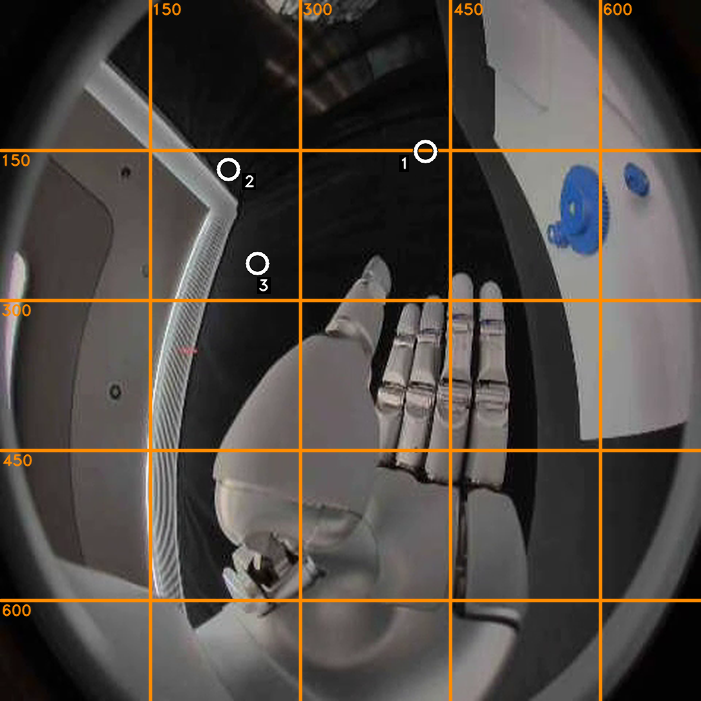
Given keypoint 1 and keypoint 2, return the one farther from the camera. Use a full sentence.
Of keypoint 1 and keypoint 2, the one sitting further away is keypoint 2.
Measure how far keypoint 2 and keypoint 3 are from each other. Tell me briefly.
distance from keypoint 2 to keypoint 3 is roughly 36.5 inches
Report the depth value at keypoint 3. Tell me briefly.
The depth at keypoint 3 is 41.6 inches.
